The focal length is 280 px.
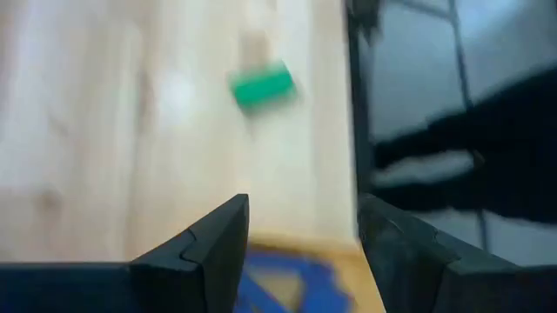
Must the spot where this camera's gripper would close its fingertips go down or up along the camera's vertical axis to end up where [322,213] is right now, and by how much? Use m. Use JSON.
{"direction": "down", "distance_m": 0.039}

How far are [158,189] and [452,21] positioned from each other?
2301 millimetres

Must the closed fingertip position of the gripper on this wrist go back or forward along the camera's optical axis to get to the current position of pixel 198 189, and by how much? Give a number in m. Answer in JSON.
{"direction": "forward", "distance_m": 0.145}

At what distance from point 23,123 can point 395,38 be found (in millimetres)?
1814

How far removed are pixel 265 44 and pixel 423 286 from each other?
0.954 feet

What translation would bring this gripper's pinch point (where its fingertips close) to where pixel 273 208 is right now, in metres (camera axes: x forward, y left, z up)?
(0.170, 0.017, -0.030)

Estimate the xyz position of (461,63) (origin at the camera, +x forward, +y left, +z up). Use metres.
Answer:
(1.854, -1.205, 0.632)

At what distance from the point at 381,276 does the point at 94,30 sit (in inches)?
11.35

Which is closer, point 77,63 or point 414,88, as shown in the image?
point 77,63

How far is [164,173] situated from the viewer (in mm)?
245

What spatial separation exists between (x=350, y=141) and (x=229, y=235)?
275 millimetres

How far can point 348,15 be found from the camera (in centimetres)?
35.4

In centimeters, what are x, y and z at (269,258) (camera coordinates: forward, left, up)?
(24.2, 0.9, -8.6)

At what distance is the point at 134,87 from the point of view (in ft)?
0.81

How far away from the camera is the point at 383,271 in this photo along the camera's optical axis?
0.09 metres

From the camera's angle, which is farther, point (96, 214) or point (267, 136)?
point (267, 136)

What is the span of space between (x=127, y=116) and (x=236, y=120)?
9.6 centimetres

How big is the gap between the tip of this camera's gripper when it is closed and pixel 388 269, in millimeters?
37

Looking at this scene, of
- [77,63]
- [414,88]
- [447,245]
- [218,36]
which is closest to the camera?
[447,245]

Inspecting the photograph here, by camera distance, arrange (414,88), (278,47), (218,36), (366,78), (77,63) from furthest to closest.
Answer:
1. (414,88)
2. (366,78)
3. (278,47)
4. (218,36)
5. (77,63)

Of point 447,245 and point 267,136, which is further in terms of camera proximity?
point 267,136

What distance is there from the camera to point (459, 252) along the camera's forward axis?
0.207 feet

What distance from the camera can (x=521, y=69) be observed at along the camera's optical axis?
2113mm

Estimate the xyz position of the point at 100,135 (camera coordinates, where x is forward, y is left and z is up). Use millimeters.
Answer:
(231, 148, 20)

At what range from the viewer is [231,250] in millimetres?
80

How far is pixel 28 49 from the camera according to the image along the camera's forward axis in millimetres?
221

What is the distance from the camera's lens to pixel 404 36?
1.68m
